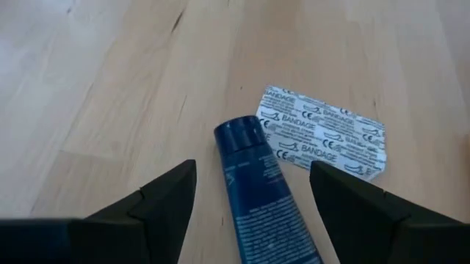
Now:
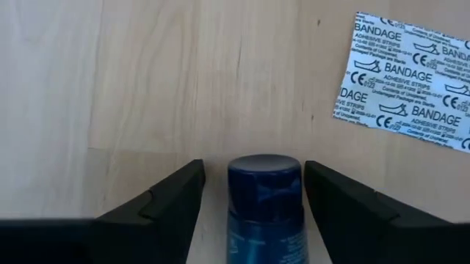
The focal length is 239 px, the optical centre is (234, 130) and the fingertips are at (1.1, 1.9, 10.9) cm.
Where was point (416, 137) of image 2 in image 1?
[305, 168]
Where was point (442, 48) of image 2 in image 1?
[323, 110]
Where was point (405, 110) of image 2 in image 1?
[296, 147]
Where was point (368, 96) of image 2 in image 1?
[271, 136]
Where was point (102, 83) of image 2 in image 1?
[85, 110]
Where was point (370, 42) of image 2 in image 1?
[273, 102]
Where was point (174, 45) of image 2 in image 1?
[141, 93]
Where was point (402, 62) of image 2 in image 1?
[294, 116]
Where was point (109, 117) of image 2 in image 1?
[82, 132]
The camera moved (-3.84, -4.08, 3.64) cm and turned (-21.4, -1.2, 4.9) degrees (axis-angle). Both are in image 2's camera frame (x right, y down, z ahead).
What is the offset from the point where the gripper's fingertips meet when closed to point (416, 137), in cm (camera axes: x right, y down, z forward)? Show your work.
Match in image 1: (305, 168)
Lens distortion: small
Corrected for the turn = (305, 168) rotated by (21.4, 1.2, -4.9) degrees = (311, 71)
Parallax in x = 311 - 416 = -105 px
Pixels from centre = 311 - 234 = 77 px
Depth = (focal length * move right - pixels from centre * move ahead) / parallax = (239 * (-3.84) - 77 * 3.64) / (-105) = (-917.76 - 280.28) / (-105) = -1198.04 / (-105) = 11.4 cm
Right of the camera = (x - centre x) * depth / focal length = (416 - 234) * 11.4 / 239 = 8.7 cm
Down from the camera = (y - centre y) * depth / focal length = (137 - 130) * 11.4 / 239 = 0.3 cm
Offset = (right, down, depth) - fingertips = (8.7, 0.3, 11.4) - (1.1, 1.9, 10.9) = (7.6, -1.6, 0.5) cm
Is that point where the fingertips would close? no
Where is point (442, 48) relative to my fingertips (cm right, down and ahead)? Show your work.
Match in image 1: (323, 110)
Lens distortion: small
Corrected for the turn = (323, 110) rotated by (21.4, 1.2, -4.9) degrees = (333, 3)
Parallax in x = 333 - 442 = -109 px
Pixels from centre = 333 - 234 = 99 px
Depth = (focal length * move right - pixels from centre * move ahead) / parallax = (239 * (-3.84) - 99 * 3.64) / (-109) = (-917.76 - 360.36) / (-109) = -1278.12 / (-109) = 11.7 cm
Right of the camera = (x - centre x) * depth / focal length = (442 - 234) * 11.7 / 239 = 10.2 cm
Down from the camera = (y - centre y) * depth / focal length = (48 - 130) * 11.7 / 239 = -4.0 cm
Offset = (right, down, depth) - fingertips = (10.2, -4.0, 11.7) - (1.1, 1.9, 10.9) = (9.1, -5.9, 0.8) cm
Is that point where the fingertips would close? no
